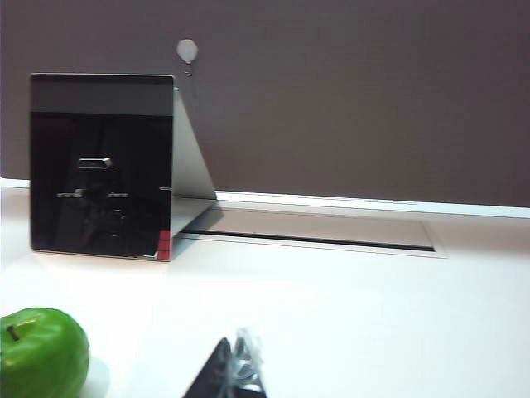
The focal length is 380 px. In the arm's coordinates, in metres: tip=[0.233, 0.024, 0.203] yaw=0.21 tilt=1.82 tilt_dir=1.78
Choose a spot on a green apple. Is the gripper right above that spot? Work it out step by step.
Green apple: pixel (40, 352)
Where the gripper would land: below the image
Offset right in the image ≈ -0.143 m
Offset up in the image ≈ 0.124 m
Image right, in the arm's axes = (cos(yaw), sin(yaw)) = (cos(0.21), sin(0.21)) = (0.978, 0.208)
Image up, in the arm's axes = (-sin(yaw), cos(yaw)) = (-0.208, 0.978)
Move = offset right * image right + offset up * image up = -0.143 * (0.978, 0.208) + 0.124 * (-0.208, 0.978) = (-0.166, 0.092) m
New position = tip + move = (0.233, 0.024) + (-0.166, 0.092) = (0.067, 0.116) m
Distance to move = sqrt((-0.166)^2 + 0.092^2) = 0.190 m
Lined up (within 0.02 m)? 0.190 >= 0.02, so no
